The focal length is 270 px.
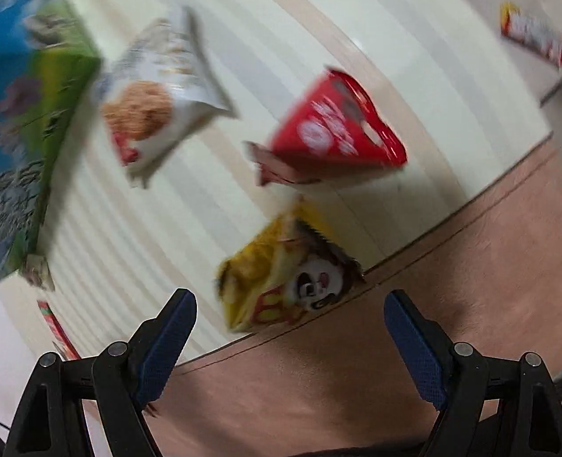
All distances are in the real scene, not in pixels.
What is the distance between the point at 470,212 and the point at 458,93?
0.056 metres

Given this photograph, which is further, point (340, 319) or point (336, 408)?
point (336, 408)

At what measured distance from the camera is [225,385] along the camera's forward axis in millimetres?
205

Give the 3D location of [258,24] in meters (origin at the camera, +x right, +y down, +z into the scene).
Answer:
(-0.011, -0.095, 0.101)

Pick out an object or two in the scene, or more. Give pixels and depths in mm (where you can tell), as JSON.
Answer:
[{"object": "red packet", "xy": [336, 134]}, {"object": "silver biscuit packet", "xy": [154, 94], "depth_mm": 116}, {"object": "yellow panda packet", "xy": [282, 272]}]

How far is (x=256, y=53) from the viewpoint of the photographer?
0.107 meters

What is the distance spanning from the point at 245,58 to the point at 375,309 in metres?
0.145

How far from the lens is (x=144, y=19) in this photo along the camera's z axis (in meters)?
0.111

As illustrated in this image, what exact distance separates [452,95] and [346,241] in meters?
0.087

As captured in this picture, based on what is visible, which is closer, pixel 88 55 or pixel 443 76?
pixel 443 76

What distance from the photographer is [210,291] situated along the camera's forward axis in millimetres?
166

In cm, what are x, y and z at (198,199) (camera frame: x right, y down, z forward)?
(-4.5, -1.5, 14.4)

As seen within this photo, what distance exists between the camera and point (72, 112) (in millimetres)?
149

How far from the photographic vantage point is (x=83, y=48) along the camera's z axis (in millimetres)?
121

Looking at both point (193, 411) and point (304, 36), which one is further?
point (193, 411)

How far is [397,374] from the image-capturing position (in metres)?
0.154

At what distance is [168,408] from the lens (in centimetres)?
26.7

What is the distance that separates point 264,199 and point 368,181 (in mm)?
51
